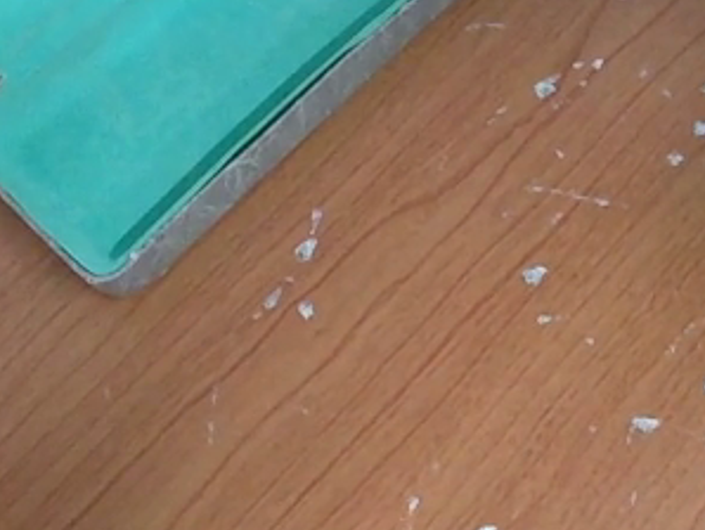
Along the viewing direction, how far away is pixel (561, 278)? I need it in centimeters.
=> 24.1
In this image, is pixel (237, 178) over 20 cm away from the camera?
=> yes
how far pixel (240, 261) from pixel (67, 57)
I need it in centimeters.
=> 7.5
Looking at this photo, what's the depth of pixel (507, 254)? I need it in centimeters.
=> 24.3
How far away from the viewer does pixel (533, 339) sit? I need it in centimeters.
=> 23.5
